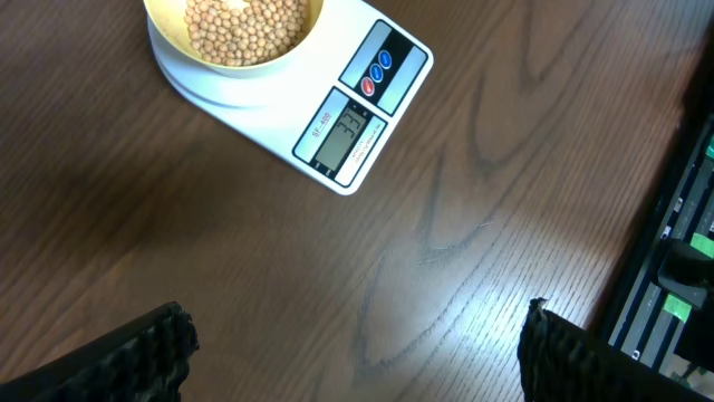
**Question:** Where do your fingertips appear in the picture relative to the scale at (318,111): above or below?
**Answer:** In the picture, the fingertips are below the scale at (318,111).

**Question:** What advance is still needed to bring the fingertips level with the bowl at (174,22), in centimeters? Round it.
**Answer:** Around 21 cm forward.

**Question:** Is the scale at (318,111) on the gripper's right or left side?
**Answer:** The scale at (318,111)? left.

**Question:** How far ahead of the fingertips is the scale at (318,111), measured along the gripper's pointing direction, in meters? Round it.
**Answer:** 0.23 m forward.

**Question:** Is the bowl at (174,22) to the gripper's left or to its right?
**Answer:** Left, judging by the image.

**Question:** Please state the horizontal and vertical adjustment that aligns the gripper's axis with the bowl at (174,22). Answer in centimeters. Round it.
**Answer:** Shift 13 cm left and 7 cm up.

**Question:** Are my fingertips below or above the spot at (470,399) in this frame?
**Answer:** The fingertips appear above the spot at (470,399) in the frame.

